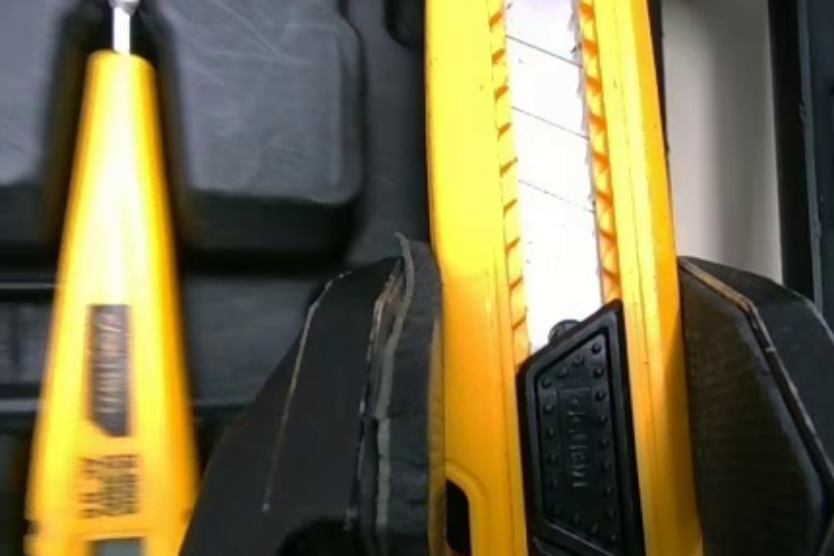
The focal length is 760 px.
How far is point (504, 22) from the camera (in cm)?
10.5
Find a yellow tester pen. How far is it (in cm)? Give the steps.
Location: (99, 450)
Edges: (47, 362), (182, 379)
Apparent size = sqrt((182 - 47)^2 + (379 - 362)^2) = 136 px
Actual size: about 1.5 cm
Depth = focal length * actual size / apparent size = 760 * 1.5 / 136 = 8.4 cm
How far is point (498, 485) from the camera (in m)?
0.095
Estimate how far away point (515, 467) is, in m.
0.095
